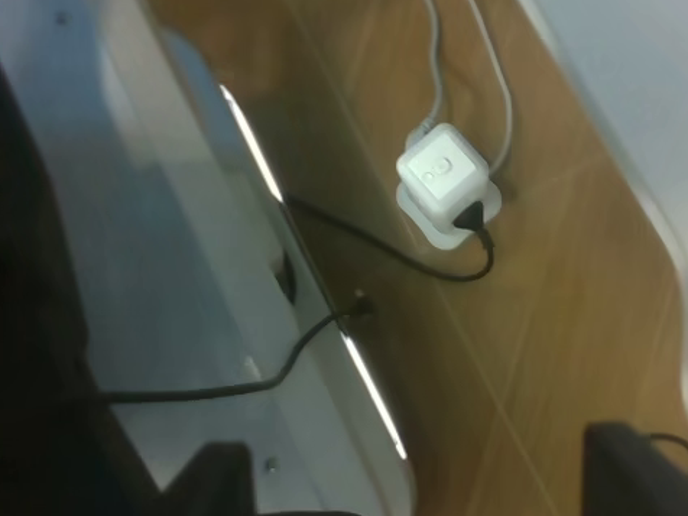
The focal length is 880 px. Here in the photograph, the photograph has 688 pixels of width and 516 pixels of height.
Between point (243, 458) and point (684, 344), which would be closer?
point (243, 458)

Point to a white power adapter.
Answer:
[443, 175]

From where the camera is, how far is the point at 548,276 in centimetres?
31.2

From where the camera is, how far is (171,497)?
0.330 ft

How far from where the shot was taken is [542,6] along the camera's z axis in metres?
0.318

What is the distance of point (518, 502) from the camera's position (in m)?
0.305

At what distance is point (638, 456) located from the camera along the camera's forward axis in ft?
0.336

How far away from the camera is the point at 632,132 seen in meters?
0.305

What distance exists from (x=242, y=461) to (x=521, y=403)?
0.215 m

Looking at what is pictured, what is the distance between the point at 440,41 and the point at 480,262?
8.6cm

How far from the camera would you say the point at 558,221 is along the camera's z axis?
310 mm

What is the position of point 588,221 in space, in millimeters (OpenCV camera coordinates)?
(87, -13, 309)

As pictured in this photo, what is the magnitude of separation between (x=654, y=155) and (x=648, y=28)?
0.150ft

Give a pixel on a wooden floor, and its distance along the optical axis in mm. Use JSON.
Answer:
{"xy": [560, 260], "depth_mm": 310}

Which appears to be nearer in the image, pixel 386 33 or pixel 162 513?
pixel 162 513

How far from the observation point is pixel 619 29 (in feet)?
1.016

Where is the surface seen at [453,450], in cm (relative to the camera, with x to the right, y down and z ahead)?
(3.9, 6.8, 31.2)
